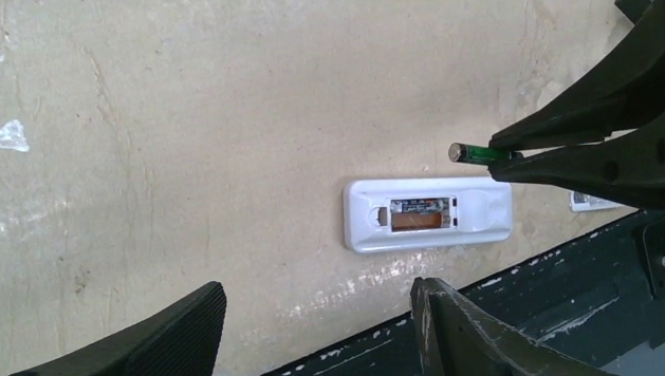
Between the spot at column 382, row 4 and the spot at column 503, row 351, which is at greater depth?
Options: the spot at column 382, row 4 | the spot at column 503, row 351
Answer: the spot at column 382, row 4
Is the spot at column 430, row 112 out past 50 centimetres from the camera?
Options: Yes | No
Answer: No
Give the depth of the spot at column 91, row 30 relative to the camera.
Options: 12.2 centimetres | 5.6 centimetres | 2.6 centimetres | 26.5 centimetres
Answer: 26.5 centimetres
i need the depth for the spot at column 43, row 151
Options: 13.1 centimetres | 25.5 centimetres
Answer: 25.5 centimetres
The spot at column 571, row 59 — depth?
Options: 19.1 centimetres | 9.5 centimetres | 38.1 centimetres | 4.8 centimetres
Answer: 38.1 centimetres
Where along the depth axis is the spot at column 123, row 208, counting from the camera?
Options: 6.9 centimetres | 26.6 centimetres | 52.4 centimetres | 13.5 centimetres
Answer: 26.6 centimetres
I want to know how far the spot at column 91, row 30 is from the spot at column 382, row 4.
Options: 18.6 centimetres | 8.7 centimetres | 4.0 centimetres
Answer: 18.6 centimetres
